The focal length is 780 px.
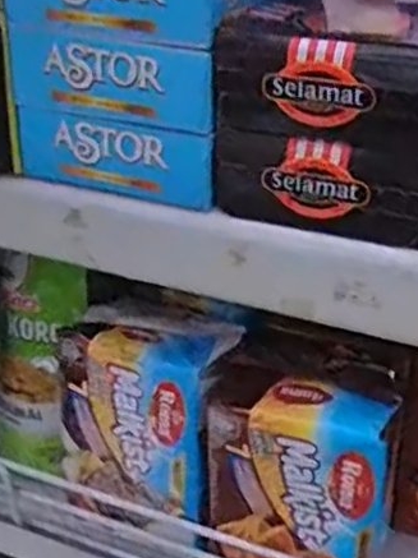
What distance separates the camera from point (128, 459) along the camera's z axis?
0.379 meters

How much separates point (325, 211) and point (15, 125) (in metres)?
0.133

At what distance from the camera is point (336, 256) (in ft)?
0.878

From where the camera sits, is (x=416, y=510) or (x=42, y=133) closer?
(x=42, y=133)

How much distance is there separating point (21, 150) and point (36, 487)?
190 mm

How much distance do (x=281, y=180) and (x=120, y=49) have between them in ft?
0.250

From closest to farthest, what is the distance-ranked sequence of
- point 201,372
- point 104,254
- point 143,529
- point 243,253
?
point 243,253 < point 104,254 < point 201,372 < point 143,529

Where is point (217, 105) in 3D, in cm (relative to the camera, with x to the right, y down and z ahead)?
(0.3, -6.3, 28.0)

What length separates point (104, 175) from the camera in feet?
1.027

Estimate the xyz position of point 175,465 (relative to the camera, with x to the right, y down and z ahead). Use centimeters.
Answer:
(-1.6, 8.8, 37.3)

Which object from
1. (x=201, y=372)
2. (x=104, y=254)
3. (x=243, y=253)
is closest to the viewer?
(x=243, y=253)

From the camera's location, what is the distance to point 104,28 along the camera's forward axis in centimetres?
27.9

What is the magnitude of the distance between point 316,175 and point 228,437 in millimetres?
131

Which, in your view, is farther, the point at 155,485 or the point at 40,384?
the point at 40,384

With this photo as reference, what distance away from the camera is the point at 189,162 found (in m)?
0.292

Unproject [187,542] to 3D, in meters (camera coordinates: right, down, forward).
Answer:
(-0.011, 0.128, 0.385)

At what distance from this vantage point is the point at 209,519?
373 millimetres

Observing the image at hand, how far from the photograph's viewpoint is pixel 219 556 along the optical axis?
1.249 feet

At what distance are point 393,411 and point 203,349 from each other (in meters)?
0.090

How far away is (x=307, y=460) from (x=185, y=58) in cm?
17.3

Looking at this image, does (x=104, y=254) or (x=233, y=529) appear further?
(x=233, y=529)

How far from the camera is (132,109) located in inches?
11.40

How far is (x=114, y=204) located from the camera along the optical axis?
1.021ft
